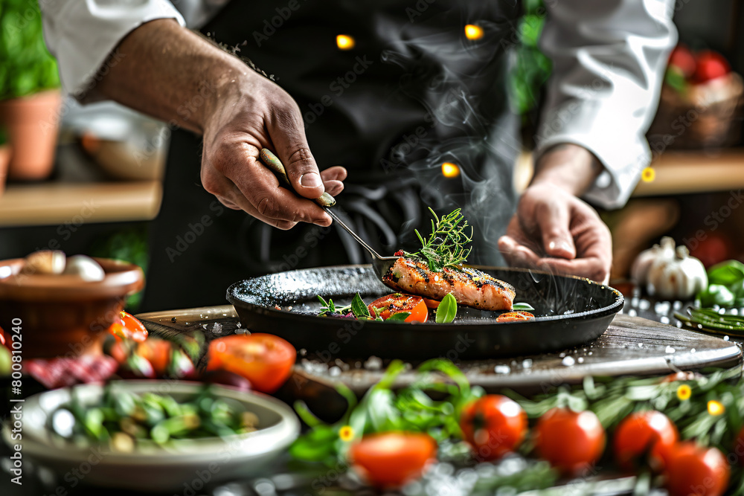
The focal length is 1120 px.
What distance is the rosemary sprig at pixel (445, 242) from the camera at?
88.8 cm
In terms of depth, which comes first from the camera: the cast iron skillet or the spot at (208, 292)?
The cast iron skillet
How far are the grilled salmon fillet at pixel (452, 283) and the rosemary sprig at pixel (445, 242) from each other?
4.0 cm
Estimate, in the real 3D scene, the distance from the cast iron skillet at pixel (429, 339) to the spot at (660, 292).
36.0 cm
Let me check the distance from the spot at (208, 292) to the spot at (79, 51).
26.1 cm
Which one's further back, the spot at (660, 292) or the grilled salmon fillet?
The spot at (660, 292)
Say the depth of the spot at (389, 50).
103.7 cm
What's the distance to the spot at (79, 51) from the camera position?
97.7 cm
